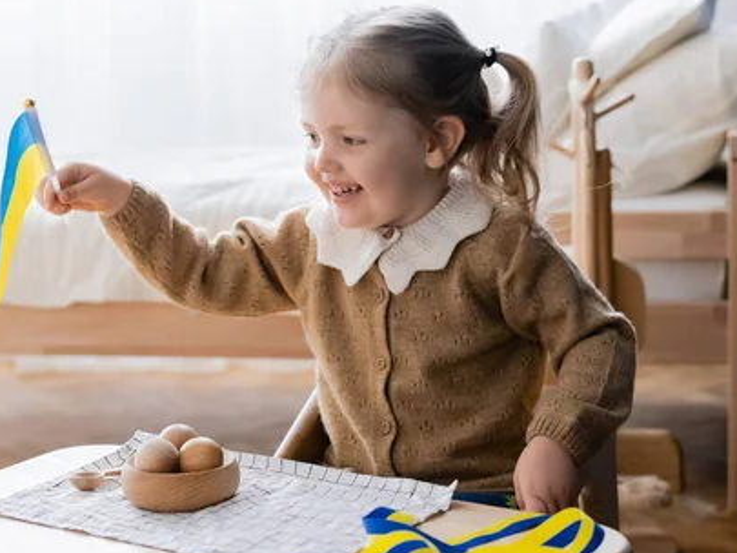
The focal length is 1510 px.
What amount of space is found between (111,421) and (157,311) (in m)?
0.66

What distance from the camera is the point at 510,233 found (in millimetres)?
1264

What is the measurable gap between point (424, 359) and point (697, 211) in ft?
3.78

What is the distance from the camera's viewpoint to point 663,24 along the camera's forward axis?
241 centimetres

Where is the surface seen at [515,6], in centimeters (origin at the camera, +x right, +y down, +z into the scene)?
(34, -63, 351)

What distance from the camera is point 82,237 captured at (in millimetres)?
2325

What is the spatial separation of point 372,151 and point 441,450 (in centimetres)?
26

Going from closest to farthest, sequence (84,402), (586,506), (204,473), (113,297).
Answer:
(204,473), (586,506), (113,297), (84,402)

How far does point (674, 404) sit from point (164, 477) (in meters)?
2.12

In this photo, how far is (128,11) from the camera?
3.58m

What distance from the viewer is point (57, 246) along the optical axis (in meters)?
2.32

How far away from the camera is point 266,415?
2967mm

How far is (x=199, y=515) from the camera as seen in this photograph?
1025 millimetres

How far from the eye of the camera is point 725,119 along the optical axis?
2324 millimetres

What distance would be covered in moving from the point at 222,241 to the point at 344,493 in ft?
1.12

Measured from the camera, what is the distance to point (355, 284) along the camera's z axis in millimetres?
1288

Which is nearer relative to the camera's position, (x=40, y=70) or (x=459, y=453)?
(x=459, y=453)

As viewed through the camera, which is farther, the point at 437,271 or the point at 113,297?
the point at 113,297

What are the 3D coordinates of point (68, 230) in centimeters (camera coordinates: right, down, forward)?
(-46, -7, 233)

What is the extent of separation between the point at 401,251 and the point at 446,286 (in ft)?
0.16

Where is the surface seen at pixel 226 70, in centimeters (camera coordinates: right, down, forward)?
(-34, -50, 361)

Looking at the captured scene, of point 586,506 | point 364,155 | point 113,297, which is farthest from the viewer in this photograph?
point 113,297

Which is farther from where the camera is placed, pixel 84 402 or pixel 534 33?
pixel 84 402
